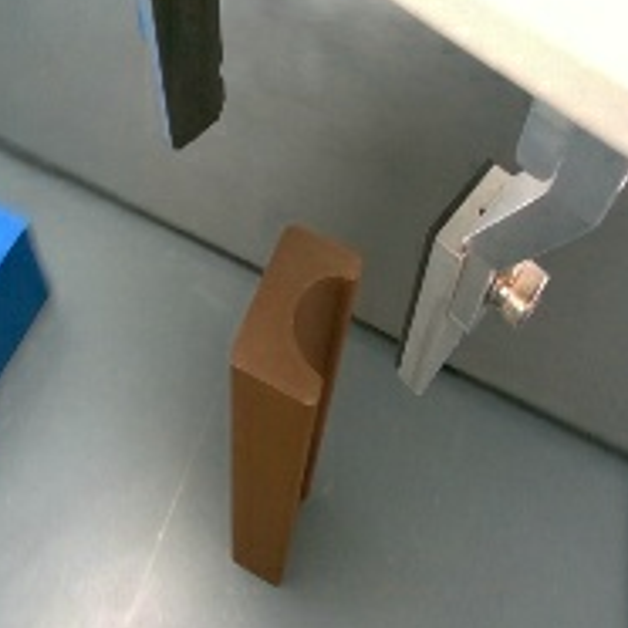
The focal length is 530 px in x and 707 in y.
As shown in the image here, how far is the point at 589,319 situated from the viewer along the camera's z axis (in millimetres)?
319

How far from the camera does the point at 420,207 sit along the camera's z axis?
1.081ft

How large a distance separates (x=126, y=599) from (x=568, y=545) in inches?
9.53

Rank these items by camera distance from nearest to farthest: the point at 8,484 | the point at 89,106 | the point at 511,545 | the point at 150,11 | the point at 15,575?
the point at 150,11 < the point at 15,575 < the point at 8,484 < the point at 511,545 < the point at 89,106

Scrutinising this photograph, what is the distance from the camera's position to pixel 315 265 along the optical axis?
17.6cm

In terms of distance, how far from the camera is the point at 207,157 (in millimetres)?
352

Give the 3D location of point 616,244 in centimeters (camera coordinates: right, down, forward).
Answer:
(17.0, -2.9, 31.1)

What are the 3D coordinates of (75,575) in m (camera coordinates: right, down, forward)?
(-0.123, 0.102, 0.261)

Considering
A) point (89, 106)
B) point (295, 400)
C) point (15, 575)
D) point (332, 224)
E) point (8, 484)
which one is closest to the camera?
point (295, 400)

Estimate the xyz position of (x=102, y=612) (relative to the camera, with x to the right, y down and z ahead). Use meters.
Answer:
(-0.106, 0.113, 0.255)

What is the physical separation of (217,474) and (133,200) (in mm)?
165

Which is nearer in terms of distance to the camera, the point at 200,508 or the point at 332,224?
the point at 200,508

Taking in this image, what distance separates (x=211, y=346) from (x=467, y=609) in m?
0.18

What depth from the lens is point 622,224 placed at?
0.31 meters

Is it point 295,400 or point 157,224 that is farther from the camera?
point 157,224

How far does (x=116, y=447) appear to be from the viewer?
29.4cm

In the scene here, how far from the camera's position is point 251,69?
339 millimetres

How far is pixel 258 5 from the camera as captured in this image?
1.093 ft

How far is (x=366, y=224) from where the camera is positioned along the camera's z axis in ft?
1.11

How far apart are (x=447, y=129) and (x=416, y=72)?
3.1 cm

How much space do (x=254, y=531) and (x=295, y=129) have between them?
0.19 m

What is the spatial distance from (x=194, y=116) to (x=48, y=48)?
0.28m
